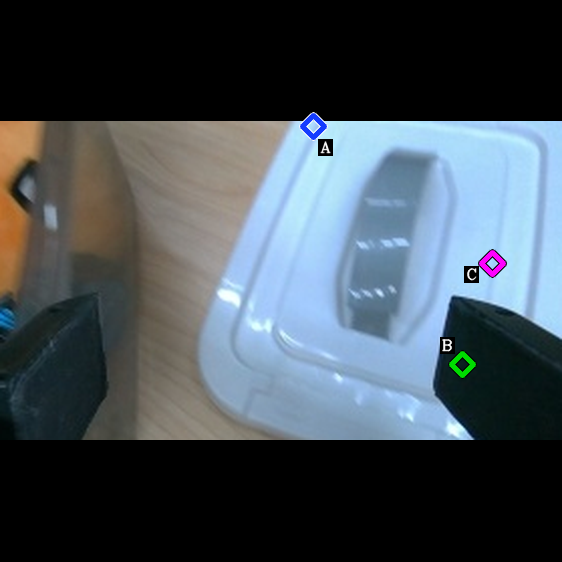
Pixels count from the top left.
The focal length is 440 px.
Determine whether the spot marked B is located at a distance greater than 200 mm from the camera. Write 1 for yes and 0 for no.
0

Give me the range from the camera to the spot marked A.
Roughly 313 mm.

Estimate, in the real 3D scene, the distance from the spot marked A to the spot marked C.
Roughly 147 mm.

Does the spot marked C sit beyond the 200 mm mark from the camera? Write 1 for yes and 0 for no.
1

